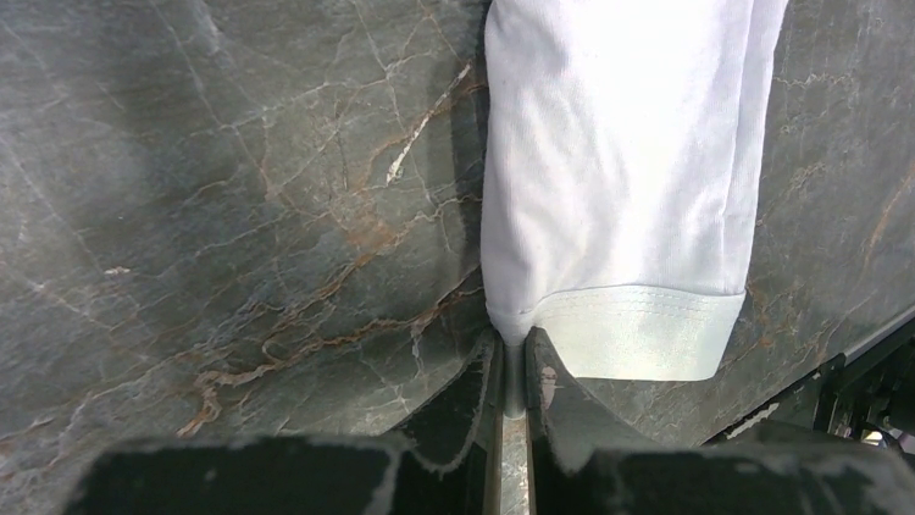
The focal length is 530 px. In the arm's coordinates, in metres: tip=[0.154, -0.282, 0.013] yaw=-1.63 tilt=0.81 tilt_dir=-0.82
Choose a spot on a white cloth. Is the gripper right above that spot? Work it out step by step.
White cloth: pixel (628, 62)
Where the gripper would land: (501, 333)
Offset right in the picture ≈ 0.030 m
Offset up in the picture ≈ 0.074 m
Picture right, in the arm's axes = (cos(yaw), sin(yaw)) = (cos(-1.63), sin(-1.63)) = (-0.059, -0.998)
Picture up, in the arm's axes = (-sin(yaw), cos(yaw)) = (0.998, -0.059)
Move = offset right × picture right + offset up × picture up = 0.030 × (-0.059, -0.998) + 0.074 × (0.998, -0.059) = (0.072, -0.034) m
Target = tip + move = (0.154, -0.282) + (0.072, -0.034) = (0.226, -0.316) m
Distance to move = √(0.072² + (-0.034)²) = 0.080 m
Lined up (within 0.02 m)? 0.080 ≥ 0.02, so no
